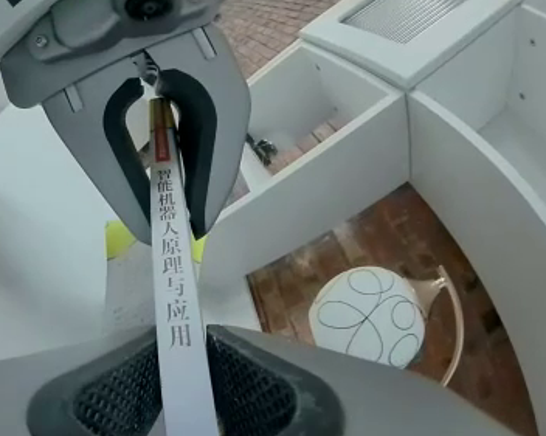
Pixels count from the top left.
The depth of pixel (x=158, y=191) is 10.7 centimetres.
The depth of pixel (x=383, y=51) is 32.3 centimetres.
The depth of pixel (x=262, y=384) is 6.6 centimetres.
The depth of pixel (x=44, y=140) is 28.0 centimetres.
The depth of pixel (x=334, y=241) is 59.7 centimetres.
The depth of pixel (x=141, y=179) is 10.6 centimetres.
